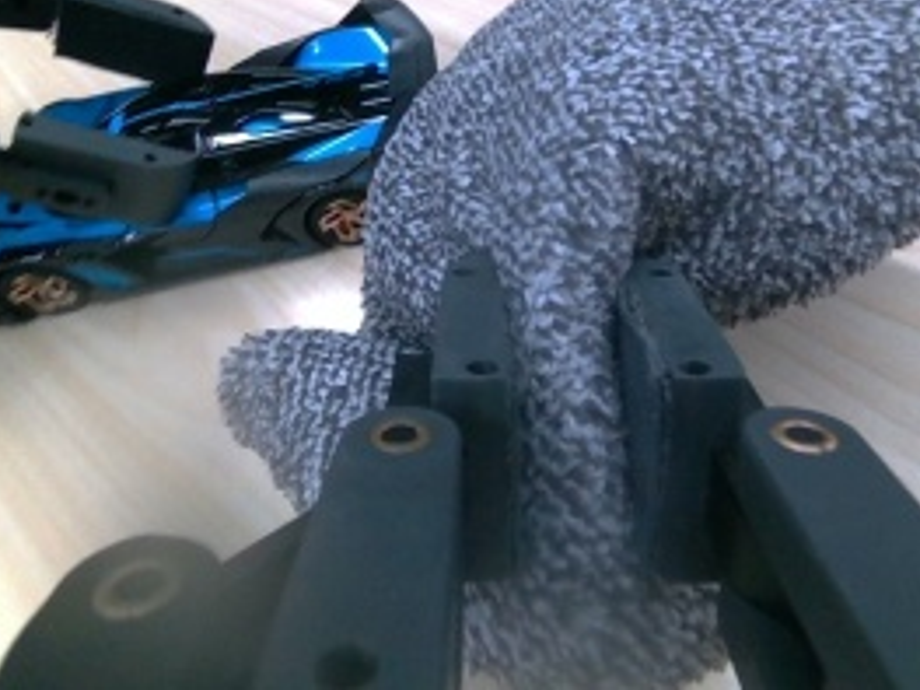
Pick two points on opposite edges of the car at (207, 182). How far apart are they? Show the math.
Real size ≈ 5.4 cm
Opposite edges: (174, 87), (236, 265)
Apparent size = √((236 - 174)² + (265 - 87)²) = 188 px
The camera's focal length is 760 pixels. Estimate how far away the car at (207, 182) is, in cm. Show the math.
Distance = focal length × real size / apparent size = 760 × 5.4 / 188 = 21.8 cm
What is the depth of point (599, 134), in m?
0.093
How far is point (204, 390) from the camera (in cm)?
19.5
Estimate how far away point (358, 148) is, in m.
0.199
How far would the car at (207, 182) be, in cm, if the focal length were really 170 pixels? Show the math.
Distance = focal length × real size / apparent size = 170 × 5.4 / 188 = 4.9 cm
